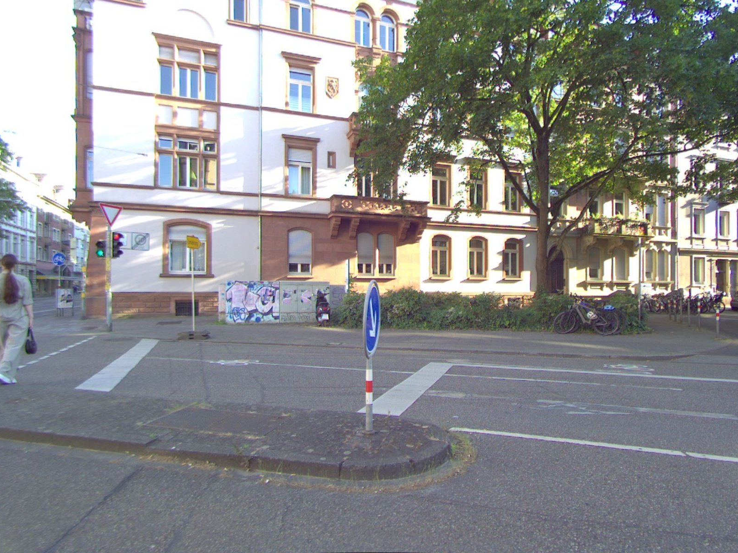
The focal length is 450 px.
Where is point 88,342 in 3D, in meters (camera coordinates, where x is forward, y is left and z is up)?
(11.95, 7.30, -1.65)

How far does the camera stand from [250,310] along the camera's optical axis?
57.9 ft

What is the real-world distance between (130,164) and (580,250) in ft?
84.0

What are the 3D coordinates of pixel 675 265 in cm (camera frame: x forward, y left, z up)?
(3157, -2164, 74)

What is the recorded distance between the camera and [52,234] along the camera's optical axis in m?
70.8

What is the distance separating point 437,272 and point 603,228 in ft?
40.4

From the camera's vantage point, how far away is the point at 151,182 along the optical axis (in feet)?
67.7

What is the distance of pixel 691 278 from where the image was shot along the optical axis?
106 ft

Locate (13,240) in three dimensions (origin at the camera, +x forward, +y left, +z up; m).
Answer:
(56.83, 43.76, 4.26)

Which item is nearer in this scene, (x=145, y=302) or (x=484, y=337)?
(x=484, y=337)

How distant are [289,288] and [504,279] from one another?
14.2 meters

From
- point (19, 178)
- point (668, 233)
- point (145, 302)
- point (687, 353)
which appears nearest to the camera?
point (687, 353)

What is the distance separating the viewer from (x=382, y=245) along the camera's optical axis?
24.3 m

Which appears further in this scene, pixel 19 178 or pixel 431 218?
pixel 19 178

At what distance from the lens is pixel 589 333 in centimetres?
1338

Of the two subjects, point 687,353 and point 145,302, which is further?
point 145,302

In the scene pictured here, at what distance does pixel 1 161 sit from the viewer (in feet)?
156

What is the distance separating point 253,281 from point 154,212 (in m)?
6.65

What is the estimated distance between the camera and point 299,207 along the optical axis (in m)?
22.6

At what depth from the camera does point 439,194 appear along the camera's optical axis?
27720 mm

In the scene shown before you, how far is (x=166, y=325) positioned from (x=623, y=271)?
91.9ft

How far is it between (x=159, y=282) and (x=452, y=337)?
46.6 feet

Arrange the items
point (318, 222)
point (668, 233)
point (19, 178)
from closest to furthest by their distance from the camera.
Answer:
point (318, 222) < point (668, 233) < point (19, 178)
